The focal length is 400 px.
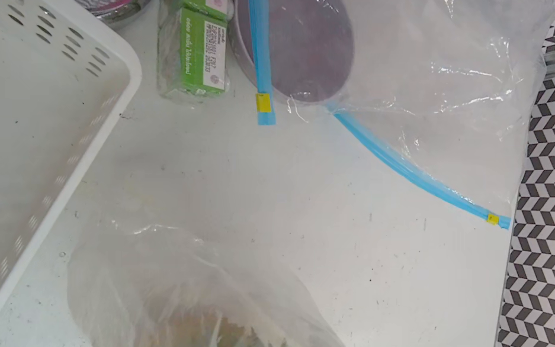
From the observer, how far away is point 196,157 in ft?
1.306

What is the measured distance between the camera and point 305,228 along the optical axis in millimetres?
443

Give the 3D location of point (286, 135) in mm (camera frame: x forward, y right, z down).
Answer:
(436, 15, -35)

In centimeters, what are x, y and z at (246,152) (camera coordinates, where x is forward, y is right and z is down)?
(41.8, -2.5, -1.7)

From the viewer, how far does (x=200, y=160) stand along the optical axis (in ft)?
1.309

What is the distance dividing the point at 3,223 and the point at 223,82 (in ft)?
0.596

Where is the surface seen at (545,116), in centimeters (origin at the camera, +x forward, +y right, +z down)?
(67.9, 51.1, -10.7)

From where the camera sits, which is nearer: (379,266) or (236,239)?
(236,239)

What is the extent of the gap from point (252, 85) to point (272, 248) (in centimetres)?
15.5

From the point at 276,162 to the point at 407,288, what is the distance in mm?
248

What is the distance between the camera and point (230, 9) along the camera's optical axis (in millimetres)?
346

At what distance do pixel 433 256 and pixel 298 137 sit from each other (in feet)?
0.867

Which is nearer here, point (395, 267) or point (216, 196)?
point (216, 196)

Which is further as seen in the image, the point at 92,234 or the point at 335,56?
the point at 335,56

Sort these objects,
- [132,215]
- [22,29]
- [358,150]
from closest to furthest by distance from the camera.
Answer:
1. [22,29]
2. [132,215]
3. [358,150]

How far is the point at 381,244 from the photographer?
489 millimetres

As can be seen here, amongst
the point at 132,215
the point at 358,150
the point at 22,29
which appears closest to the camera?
the point at 22,29

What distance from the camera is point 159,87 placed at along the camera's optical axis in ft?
1.253

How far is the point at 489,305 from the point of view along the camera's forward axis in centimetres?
59.6

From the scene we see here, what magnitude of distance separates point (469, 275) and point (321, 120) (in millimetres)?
343

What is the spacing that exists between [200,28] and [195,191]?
13.4 cm

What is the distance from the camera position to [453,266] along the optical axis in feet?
1.813

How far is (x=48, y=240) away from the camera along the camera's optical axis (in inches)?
13.91
